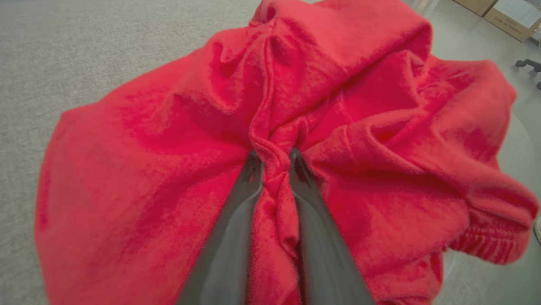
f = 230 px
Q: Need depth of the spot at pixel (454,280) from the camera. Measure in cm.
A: Depth: 16.0 centimetres.
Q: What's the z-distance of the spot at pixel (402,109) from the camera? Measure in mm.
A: Depth: 95 millimetres.
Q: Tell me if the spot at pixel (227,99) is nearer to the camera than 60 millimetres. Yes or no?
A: No
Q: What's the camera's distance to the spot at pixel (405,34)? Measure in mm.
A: 98 millimetres from the camera.
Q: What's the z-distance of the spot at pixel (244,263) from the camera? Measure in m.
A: About 0.064 metres from the camera.
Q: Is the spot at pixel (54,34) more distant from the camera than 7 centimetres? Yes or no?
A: Yes
